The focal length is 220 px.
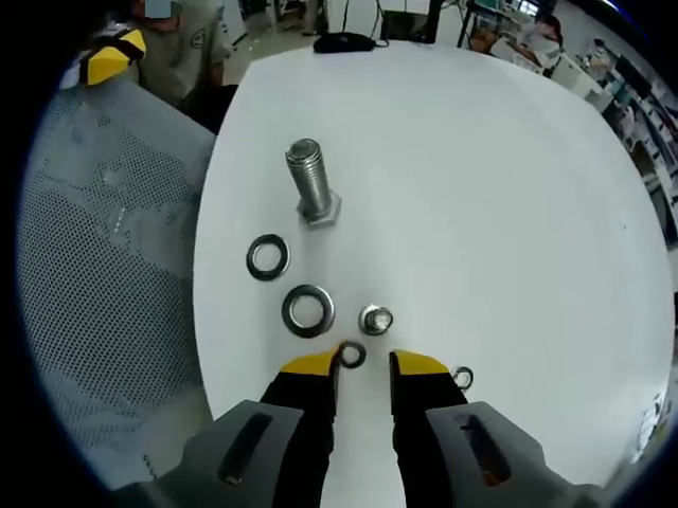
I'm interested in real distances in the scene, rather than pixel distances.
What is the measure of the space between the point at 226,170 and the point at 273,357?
184 millimetres

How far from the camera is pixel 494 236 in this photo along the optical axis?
0.16 metres

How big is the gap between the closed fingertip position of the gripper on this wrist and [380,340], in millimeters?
16

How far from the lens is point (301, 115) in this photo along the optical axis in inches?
8.41

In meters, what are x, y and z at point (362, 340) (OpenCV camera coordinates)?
(0.006, 0.057, 0.142)

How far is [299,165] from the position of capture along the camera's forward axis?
108 millimetres

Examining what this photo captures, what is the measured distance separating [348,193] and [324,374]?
0.451 feet

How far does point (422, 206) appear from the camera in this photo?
172 millimetres

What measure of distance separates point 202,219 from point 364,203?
15.1 centimetres

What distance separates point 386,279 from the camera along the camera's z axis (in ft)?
0.51

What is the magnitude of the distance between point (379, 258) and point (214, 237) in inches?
5.57

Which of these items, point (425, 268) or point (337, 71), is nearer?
point (425, 268)

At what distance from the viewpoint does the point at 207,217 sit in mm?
176

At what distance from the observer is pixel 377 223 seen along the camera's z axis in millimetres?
168

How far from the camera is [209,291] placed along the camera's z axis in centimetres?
15.4

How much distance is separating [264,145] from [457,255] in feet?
0.69

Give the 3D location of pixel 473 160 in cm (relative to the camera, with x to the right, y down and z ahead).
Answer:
(12.1, -9.6, 18.9)

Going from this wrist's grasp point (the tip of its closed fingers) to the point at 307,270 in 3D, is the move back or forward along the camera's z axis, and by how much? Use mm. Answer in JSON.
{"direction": "forward", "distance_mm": 30}

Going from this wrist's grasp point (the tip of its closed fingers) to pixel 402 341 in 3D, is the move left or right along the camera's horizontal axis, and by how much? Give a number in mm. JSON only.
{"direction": "right", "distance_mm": 22}

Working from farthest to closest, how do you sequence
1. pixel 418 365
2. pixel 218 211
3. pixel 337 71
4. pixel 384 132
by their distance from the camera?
1. pixel 337 71
2. pixel 384 132
3. pixel 218 211
4. pixel 418 365

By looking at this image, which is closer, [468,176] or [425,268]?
[425,268]

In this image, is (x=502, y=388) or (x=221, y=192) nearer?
(x=502, y=388)

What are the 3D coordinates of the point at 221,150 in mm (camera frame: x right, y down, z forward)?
(-150, -120, 204)

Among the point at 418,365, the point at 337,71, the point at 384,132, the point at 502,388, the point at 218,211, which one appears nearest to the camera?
the point at 418,365

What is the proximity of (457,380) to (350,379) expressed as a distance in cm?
7.7

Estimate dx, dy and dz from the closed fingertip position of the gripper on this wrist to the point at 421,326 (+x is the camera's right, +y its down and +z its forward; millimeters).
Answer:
(35, -6, 16)

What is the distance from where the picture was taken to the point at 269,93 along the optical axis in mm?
239
